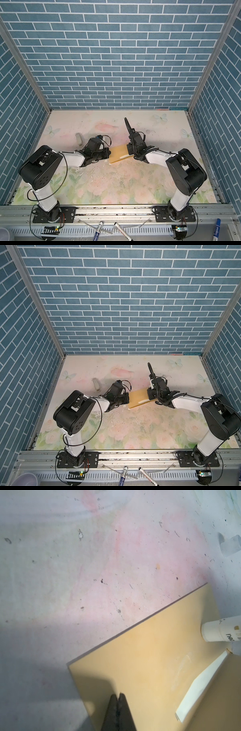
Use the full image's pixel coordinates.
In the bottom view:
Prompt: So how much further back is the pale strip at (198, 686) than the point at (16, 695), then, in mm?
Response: 84 millimetres

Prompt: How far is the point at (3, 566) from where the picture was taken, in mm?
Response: 78 millimetres

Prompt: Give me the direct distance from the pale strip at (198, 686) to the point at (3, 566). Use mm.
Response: 202 millimetres

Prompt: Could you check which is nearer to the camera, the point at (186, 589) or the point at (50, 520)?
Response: the point at (50, 520)

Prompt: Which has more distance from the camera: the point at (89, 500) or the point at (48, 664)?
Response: the point at (89, 500)

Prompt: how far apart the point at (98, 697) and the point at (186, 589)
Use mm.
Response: 154 millimetres

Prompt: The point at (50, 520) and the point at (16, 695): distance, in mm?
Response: 106 millimetres

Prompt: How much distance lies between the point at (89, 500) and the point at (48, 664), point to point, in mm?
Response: 126 millimetres

